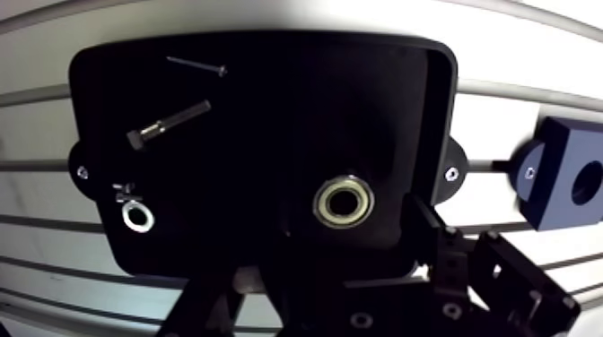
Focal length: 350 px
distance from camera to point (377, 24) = 15.7 cm
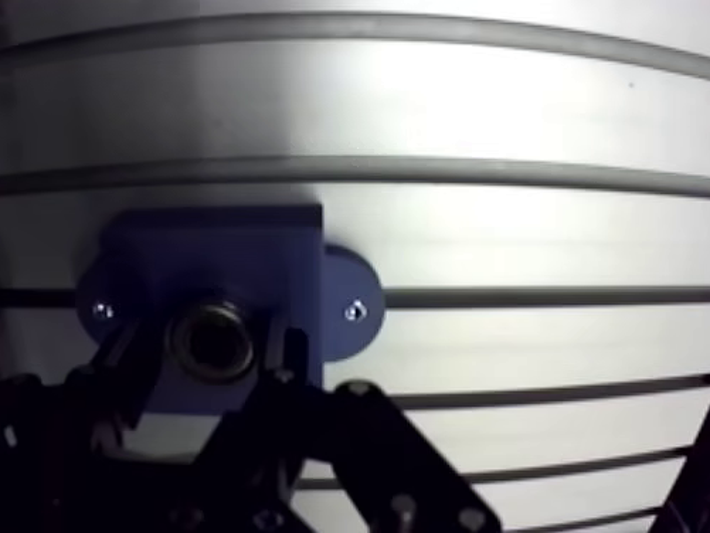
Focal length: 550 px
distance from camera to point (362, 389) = 12.7 cm
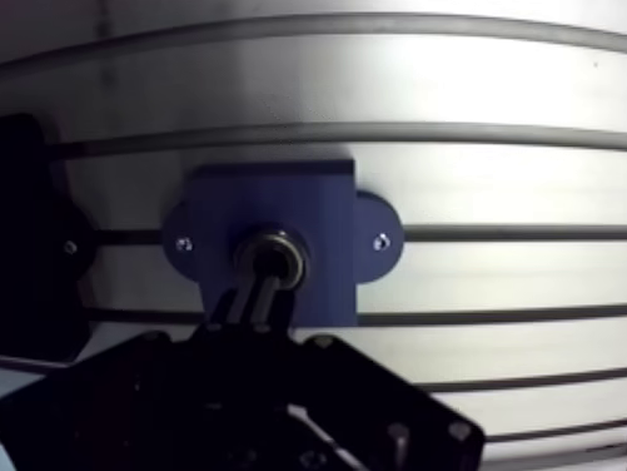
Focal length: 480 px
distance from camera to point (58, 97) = 21.6 cm
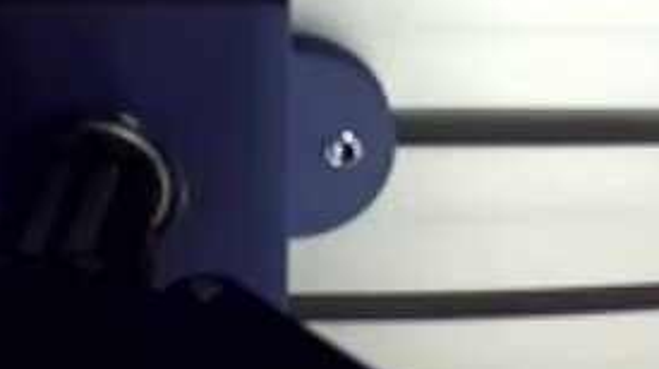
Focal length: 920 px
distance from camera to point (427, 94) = 19.7 cm
